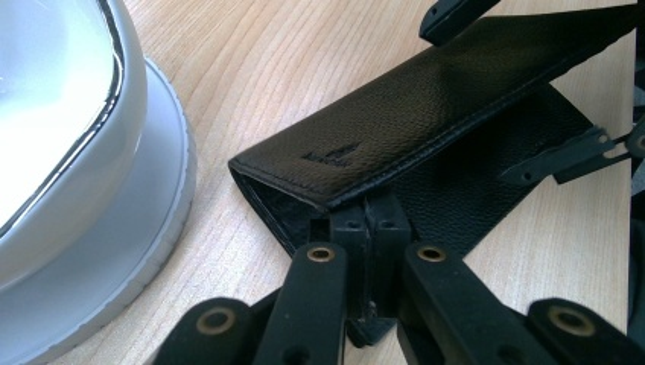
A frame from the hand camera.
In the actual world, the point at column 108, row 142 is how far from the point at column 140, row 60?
Approx. 34 millimetres.
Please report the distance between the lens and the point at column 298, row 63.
Approx. 197 millimetres.
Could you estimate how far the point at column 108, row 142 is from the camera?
Approx. 91 millimetres.
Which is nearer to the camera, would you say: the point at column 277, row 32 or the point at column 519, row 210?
The point at column 519, row 210.
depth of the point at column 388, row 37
Approx. 217 millimetres.
